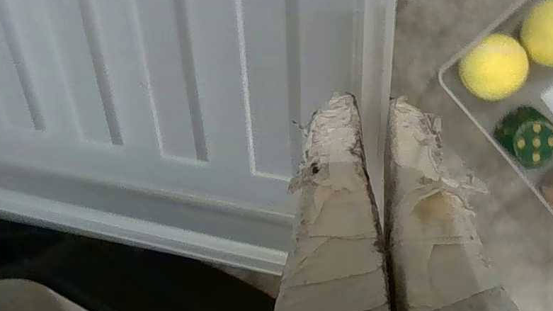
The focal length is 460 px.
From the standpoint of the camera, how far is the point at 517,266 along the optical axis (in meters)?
0.489

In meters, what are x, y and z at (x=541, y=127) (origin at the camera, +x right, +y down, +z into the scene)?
(0.262, -0.027, 0.422)

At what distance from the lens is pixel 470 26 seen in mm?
448

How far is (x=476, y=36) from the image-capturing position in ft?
1.473

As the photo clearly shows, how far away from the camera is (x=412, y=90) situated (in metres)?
0.472

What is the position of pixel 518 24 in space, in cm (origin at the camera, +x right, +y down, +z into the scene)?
(24.9, -13.5, 43.7)

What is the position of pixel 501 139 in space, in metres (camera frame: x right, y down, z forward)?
(0.234, -0.016, 0.450)

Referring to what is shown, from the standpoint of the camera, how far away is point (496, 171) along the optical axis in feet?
1.549

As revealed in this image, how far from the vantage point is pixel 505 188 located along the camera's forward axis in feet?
1.553

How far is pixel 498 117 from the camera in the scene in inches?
18.14

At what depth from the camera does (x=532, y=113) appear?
17.05 inches

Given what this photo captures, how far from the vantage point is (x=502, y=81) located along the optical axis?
0.404m
